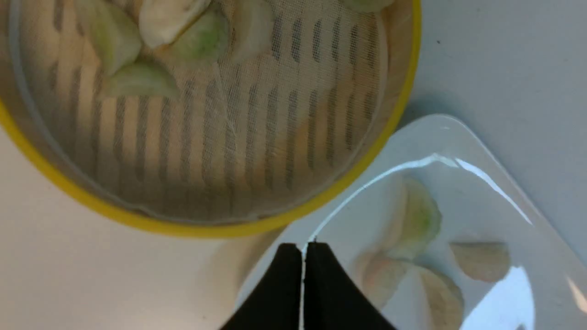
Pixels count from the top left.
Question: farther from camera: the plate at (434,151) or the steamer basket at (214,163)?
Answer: The plate

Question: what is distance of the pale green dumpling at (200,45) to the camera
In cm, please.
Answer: 26.3 cm

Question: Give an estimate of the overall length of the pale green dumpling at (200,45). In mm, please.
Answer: 39 mm

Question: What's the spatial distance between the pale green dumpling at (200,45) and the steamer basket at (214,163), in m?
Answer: 0.076 m

